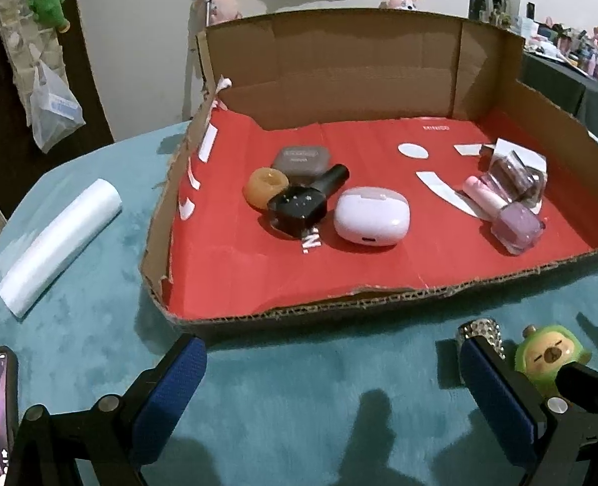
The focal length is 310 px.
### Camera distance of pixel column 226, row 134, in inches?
approx. 11.2 inches

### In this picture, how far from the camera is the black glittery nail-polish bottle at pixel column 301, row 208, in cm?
approx. 21.1 centimeters

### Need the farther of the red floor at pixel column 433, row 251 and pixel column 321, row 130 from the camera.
pixel column 321, row 130

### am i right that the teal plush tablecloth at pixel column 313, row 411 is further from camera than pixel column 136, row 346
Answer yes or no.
no

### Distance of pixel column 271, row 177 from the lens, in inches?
approx. 9.6 inches

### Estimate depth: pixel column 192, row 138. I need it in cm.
approx. 22.0 centimeters

